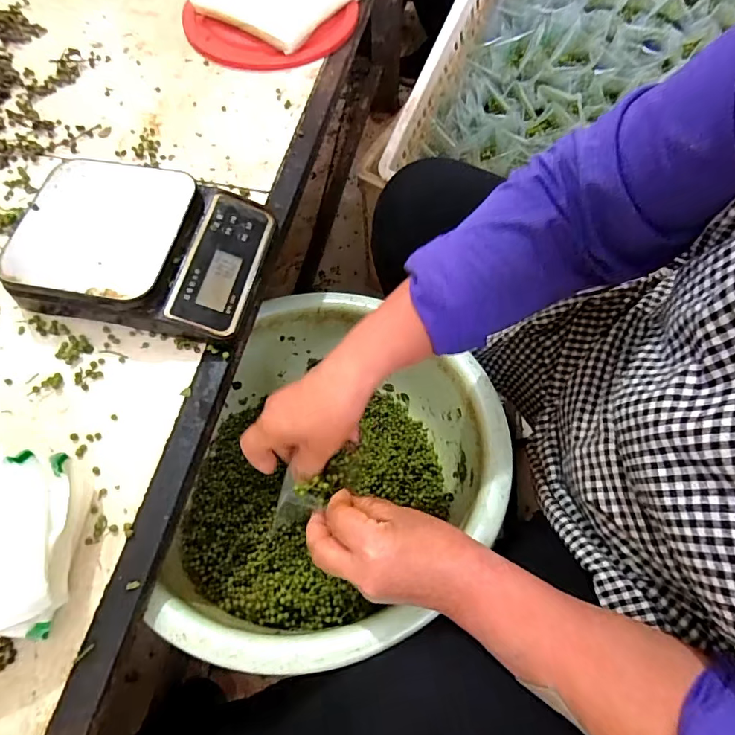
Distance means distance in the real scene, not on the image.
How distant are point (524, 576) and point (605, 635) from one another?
0.056 meters

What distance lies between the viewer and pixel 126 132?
0.541 m

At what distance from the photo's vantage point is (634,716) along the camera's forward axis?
0.854ft

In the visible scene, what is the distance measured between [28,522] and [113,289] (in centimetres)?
18.7

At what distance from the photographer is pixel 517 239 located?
32.5cm

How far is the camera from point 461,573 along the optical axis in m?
0.309

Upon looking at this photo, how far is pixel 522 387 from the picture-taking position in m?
0.523

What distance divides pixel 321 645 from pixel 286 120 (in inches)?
21.29

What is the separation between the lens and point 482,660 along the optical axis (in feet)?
1.046

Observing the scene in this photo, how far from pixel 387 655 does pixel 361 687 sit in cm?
2.7

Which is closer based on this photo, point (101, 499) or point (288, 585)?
point (101, 499)

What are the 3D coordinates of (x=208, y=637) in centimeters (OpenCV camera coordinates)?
(-12.0, 20.4, 34.6)

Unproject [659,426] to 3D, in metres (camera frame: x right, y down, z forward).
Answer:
(0.172, 0.035, 0.271)

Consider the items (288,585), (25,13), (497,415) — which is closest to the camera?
(288,585)

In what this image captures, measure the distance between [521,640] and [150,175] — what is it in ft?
1.629

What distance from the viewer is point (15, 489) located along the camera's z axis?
1.058ft

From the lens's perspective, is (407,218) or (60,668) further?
(407,218)

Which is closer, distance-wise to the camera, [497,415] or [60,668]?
[60,668]

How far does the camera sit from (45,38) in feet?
2.010

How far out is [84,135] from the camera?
53.6cm

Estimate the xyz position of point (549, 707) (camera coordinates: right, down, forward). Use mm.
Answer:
(120, 224, 303)

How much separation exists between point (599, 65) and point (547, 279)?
51.5cm

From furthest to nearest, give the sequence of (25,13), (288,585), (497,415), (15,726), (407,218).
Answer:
(25,13) → (407,218) → (497,415) → (288,585) → (15,726)
